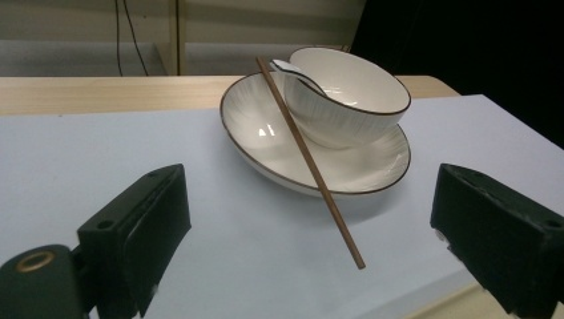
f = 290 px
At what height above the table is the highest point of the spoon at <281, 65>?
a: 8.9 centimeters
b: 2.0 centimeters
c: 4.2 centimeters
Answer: a
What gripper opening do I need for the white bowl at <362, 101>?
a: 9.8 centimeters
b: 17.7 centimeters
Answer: a
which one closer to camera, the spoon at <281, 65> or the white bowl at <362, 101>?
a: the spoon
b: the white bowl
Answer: a
